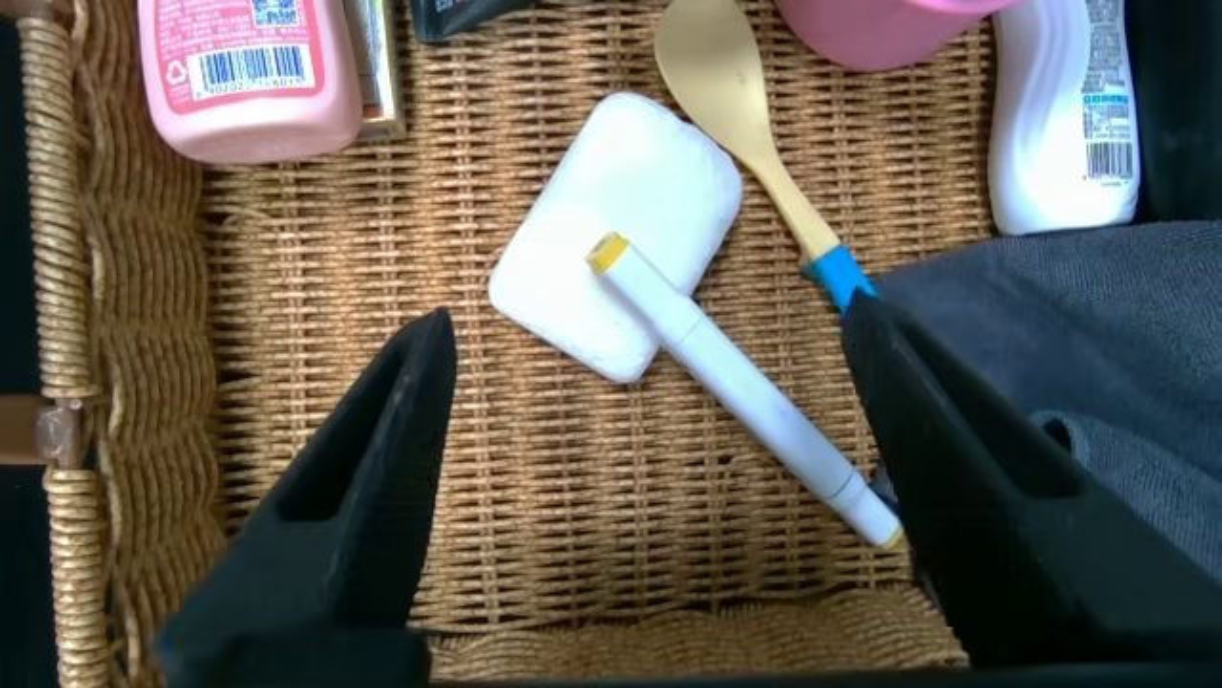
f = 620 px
the wooden spoon/the pink bottle farther from lens: wooden spoon
the white marker z-depth (centimetres): 20
